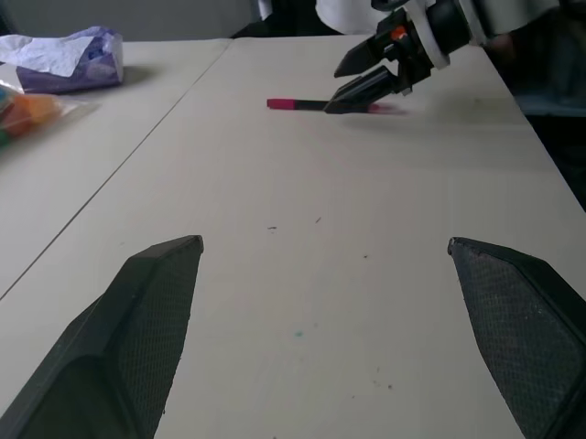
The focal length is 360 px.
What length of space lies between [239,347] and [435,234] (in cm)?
14.1

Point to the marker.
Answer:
[298, 106]

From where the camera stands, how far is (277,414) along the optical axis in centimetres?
15.8

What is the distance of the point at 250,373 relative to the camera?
0.568 ft

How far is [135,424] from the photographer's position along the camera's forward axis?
6.3 cm

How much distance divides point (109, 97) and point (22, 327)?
338mm

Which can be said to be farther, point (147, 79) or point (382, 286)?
point (147, 79)

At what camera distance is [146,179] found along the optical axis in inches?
11.97

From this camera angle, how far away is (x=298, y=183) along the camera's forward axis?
282 mm

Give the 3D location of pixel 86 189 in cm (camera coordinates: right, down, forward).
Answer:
(-17.5, -2.7, 29.8)

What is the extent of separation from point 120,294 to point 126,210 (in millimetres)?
230

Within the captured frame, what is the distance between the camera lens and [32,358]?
7.35 inches

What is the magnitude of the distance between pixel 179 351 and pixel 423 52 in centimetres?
30.5

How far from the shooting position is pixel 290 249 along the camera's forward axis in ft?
0.759

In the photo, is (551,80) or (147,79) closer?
(147,79)

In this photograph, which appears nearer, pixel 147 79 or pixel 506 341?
pixel 506 341

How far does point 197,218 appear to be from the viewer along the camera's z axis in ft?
0.855

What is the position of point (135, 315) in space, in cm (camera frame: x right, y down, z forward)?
(-2.8, 1.7, 6.3)
